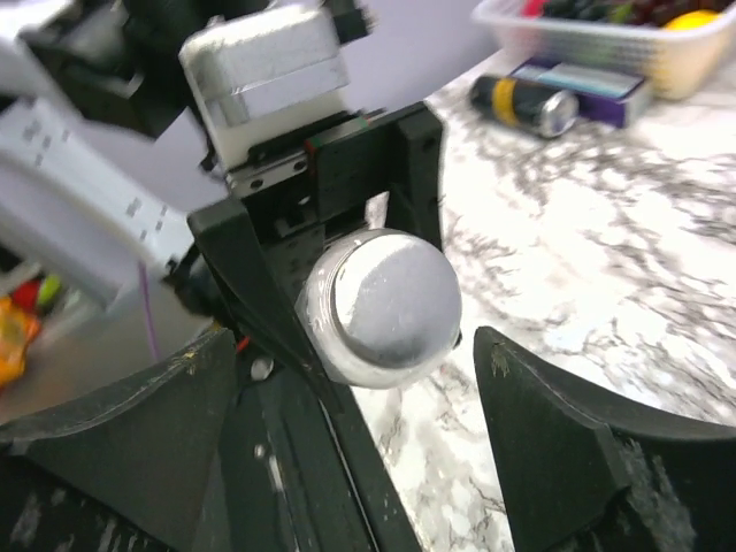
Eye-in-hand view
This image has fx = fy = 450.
Less than 4 centimetres between the lens and the point at <163, 434>? Return a boolean.

False

I'm trying to figure out if the point at <133, 487> or the point at <123, 227> is closer to the camera. Which?

point at <133, 487>

Give me the range from the camera to the point at <358, 132>. (in centimeters) Roughly is fine. Digits only.

19

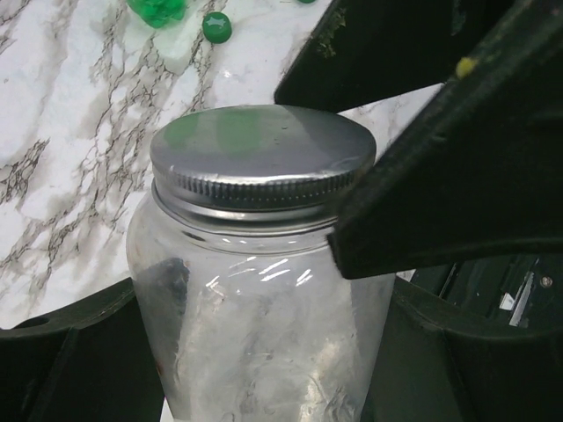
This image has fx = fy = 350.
Less than 24 centimetres between the lens and the point at <393, 87>? Return a boolean.

True

I'm trying to figure out if the point at <75, 276> or the point at <233, 265> is closer to the camera. Which?

point at <233, 265>

Give me the range from the camera to the point at <316, 364>. (in centimeters) Roughly is fine. Digits only.

8

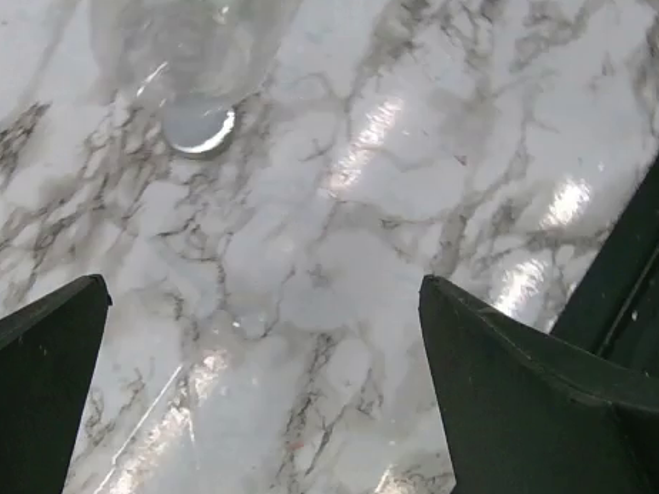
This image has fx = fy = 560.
Less than 60 centimetres between the lens and the point at <6, 117>? Return a boolean.

True

Give me the range from the camera to the point at <655, 274>. (in centimeters) Roughly is fine. Digits only.

39

